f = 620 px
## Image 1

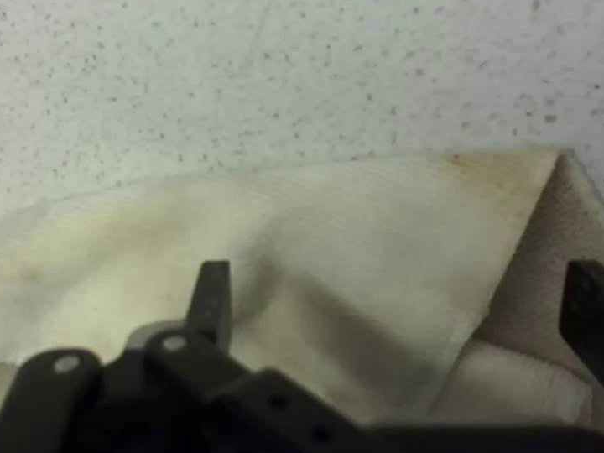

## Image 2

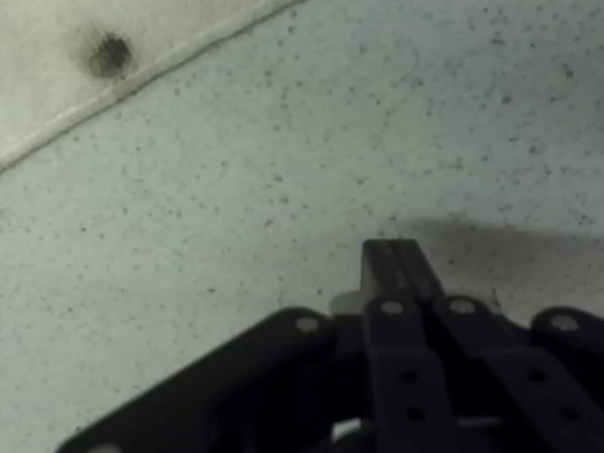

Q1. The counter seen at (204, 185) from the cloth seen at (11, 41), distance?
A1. approx. 6.9 cm

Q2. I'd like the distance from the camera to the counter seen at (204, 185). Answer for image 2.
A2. approx. 19.2 cm

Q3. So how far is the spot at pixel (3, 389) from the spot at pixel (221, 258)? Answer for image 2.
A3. approx. 12.3 cm

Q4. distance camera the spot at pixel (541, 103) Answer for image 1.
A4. approx. 16.5 cm

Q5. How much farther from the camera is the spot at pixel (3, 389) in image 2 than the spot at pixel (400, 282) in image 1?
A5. 6.7 cm

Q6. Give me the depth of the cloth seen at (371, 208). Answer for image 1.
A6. approx. 18.7 cm

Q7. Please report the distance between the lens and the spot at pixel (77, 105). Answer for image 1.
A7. approx. 21.1 cm

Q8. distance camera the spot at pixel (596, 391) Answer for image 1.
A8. approx. 18.4 cm

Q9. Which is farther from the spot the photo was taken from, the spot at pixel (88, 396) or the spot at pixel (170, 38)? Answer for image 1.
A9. the spot at pixel (170, 38)

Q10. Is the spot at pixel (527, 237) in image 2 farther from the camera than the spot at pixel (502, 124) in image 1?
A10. yes

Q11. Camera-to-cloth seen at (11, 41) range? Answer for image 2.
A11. approx. 16.8 cm

